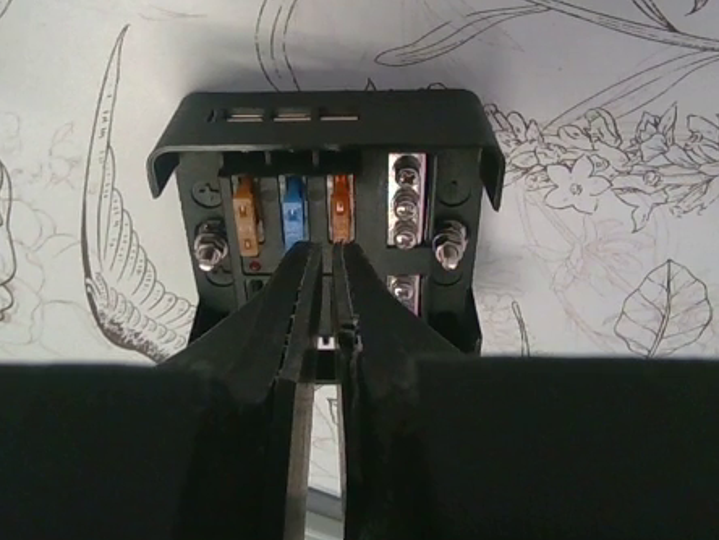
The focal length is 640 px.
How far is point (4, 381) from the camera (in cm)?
3.4
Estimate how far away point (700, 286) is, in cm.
21.6
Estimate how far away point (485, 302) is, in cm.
22.2
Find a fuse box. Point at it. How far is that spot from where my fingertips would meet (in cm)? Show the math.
Where the fingertips would meet: at (311, 256), depth ≈ 14.9 cm
Fuse box: at (386, 171), depth ≈ 16.1 cm
Ahead = object depth - fingertip depth = 16.1 - 14.9 = 1.2 cm
Right of the fingertips ≈ 1.8 cm
Down from the fingertips ≈ -2.0 cm
Total distance = sqrt(ahead^2 + right^2 + down^2) = sqrt(1.2^2 + 1.8^2 + (-2.0)^2) = 2.9 cm
